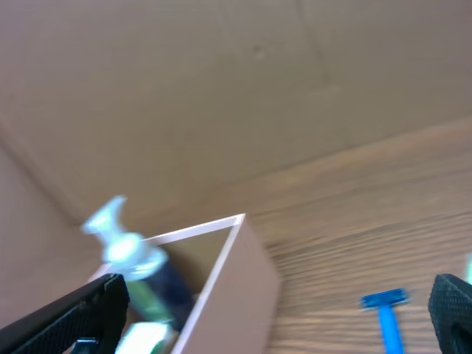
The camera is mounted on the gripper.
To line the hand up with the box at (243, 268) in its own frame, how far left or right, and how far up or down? 3.1 cm to the left and 13.8 cm down
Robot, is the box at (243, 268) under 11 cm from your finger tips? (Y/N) N
